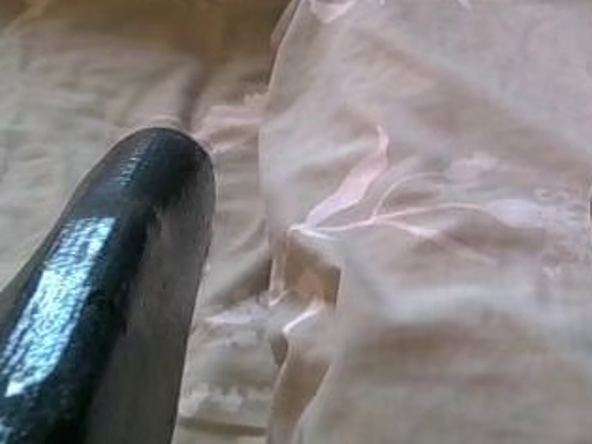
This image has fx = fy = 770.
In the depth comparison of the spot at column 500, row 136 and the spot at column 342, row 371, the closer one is the spot at column 342, row 371.
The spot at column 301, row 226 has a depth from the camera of 38.0cm.
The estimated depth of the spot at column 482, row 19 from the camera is 46.2cm.
